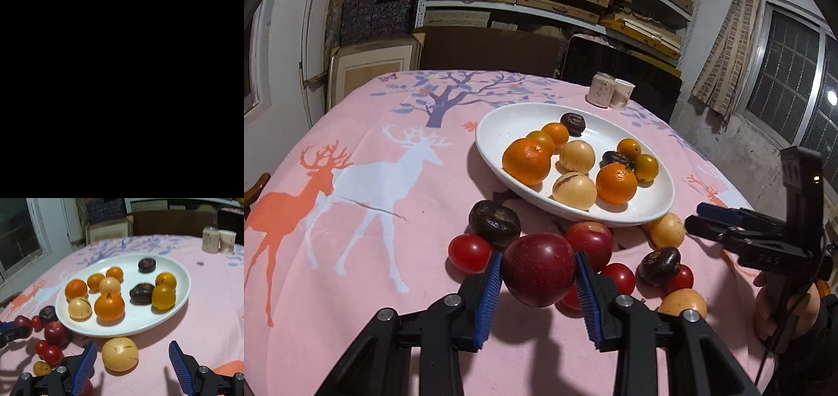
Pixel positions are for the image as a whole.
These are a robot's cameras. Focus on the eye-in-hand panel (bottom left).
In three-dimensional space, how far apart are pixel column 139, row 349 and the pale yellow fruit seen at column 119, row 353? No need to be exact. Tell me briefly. Best guess: 4 centimetres.
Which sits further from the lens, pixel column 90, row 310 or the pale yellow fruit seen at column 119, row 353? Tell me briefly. Probably pixel column 90, row 310.
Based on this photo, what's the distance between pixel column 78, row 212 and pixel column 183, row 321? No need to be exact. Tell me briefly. 182 centimetres or so.
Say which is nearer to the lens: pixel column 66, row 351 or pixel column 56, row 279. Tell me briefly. Pretty sure it's pixel column 66, row 351.
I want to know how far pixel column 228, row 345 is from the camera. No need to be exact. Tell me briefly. I'd say 12 centimetres.
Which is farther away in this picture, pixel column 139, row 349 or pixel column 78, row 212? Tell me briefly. That would be pixel column 78, row 212.
